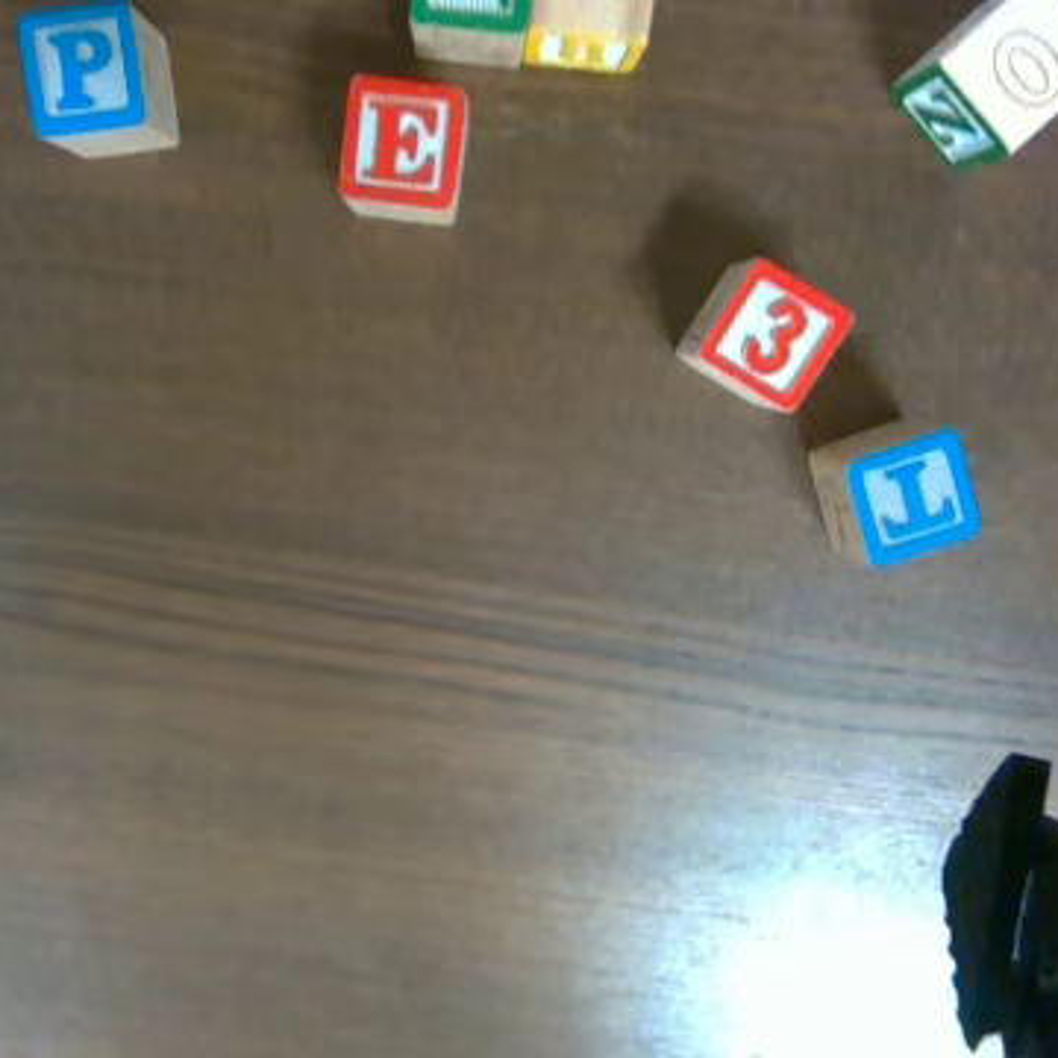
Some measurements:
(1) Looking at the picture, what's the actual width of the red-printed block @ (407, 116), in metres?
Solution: Probably around 0.030 m.
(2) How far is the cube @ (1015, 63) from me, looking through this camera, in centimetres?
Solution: It's roughly 23.3 cm from the lens.
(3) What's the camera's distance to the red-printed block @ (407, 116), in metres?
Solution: About 0.243 m from the camera.
